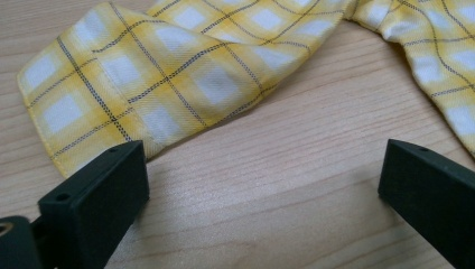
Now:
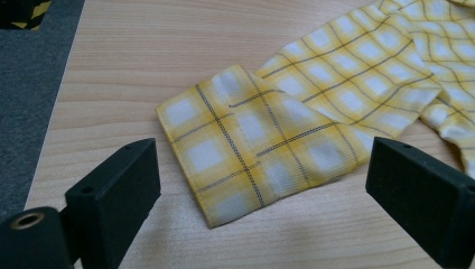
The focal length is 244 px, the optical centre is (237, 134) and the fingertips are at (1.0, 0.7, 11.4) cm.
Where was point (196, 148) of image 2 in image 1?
[53, 107]
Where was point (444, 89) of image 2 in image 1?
out of view
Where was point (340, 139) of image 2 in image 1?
[231, 61]
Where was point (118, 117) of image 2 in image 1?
out of view
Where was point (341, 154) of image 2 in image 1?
[234, 78]
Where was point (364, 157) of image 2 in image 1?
[268, 78]
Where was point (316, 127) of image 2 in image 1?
[198, 52]
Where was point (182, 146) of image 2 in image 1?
[38, 108]
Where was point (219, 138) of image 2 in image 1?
[80, 89]
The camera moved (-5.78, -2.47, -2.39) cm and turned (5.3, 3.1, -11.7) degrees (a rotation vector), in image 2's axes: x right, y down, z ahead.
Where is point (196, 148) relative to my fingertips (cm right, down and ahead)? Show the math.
Match in image 1: (53, 107)
Lens distortion: small
Corrected for the turn = (53, 107) rotated by (-5.3, -3.1, 11.7) degrees = (42, 90)
Shift in x = 42 - 196 = -154 px
Pixels from centre = 42 - 237 = -195 px
Depth = (focal length * move right - pixels from centre * move ahead) / shift = (244 * (-5.78) - (-195) * (-2.39)) / (-154) = (-1410.32 - 466.05) / (-154) = -1876.37 / (-154) = 12.2 cm
Right of the camera = (x - centre x) * depth / focal length = (196 - 237) * 12.2 / 244 = -2.0 cm
Down from the camera = (y - centre y) * depth / focal length = (148 - 134) * 12.2 / 244 = 0.7 cm
Offset = (right, down, depth) - fingertips = (-2.0, 0.7, 12.2) - (1.0, 0.7, 11.4) = (-3.0, 0.0, 0.8) cm
Would closing now pinch that exact spot? maybe
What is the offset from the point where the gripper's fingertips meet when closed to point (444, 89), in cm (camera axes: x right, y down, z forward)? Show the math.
Match in image 1: out of view, so can't triangulate
Depth by eye ≈ 17.3 cm
Right of the camera ≈ 14.8 cm
Down from the camera ≈ -3.3 cm
Offset = (right, down, depth) - fingertips = (14.8, -3.3, 17.3) - (1.0, 0.7, 11.4) = (13.8, -4.0, 5.9) cm
Would closing now pinch that exact spot? no
